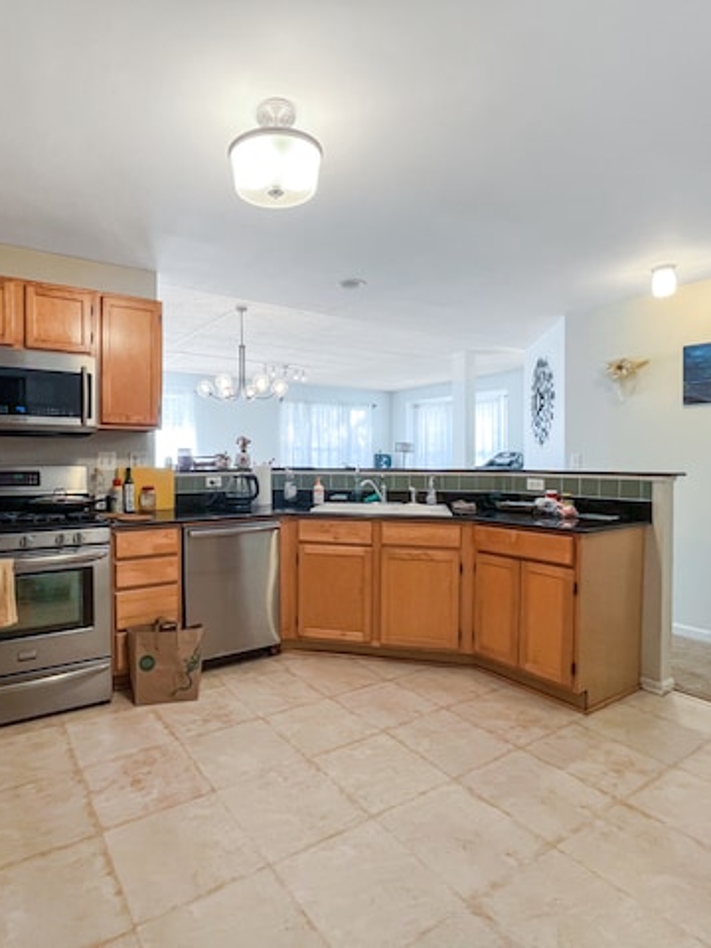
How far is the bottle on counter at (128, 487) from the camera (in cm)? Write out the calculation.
Edge pixels: (127, 466), (130, 513)
Actual span: about 28.4 cm
Apparent span = sqrt((130 - 127)^2 + (513 - 466)^2) = 47 px
Focal length: about 530 px
Depth = focal length * actual span / apparent span = 530 * 28.4 / 47 = 320.3 cm
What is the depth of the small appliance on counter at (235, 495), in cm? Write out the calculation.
Edge pixels: (205, 486), (259, 486)
Actual span: about 36.3 cm
Apparent span = 259 - 205 = 54 px
Depth = focal length * actual span / apparent span = 530 * 36.3 / 54 = 356.3 cm
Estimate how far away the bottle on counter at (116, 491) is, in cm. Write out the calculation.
Edge pixels: (118, 468), (117, 513)
Actual span: about 27.7 cm
Apparent span = sqrt((118 - 117)^2 + (513 - 468)^2) = 45 px
Depth = focal length * actual span / apparent span = 530 * 27.7 / 45 = 326.2 cm
